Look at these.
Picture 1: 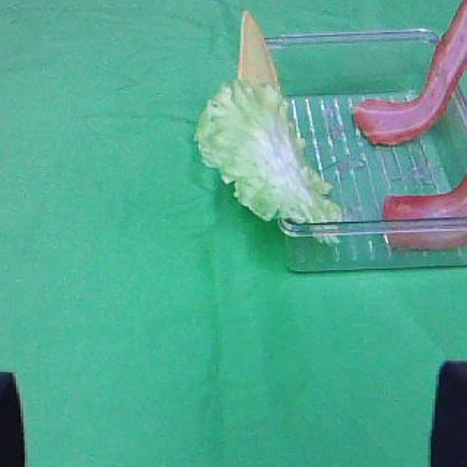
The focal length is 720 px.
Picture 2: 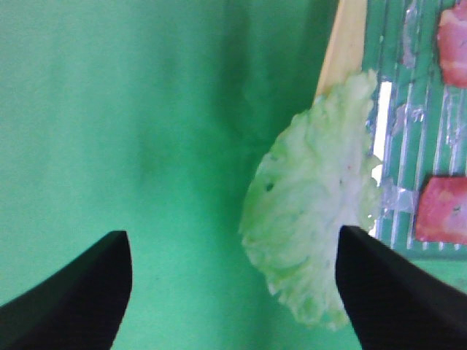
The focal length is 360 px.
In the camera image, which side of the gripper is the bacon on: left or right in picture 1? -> right
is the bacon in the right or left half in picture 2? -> right
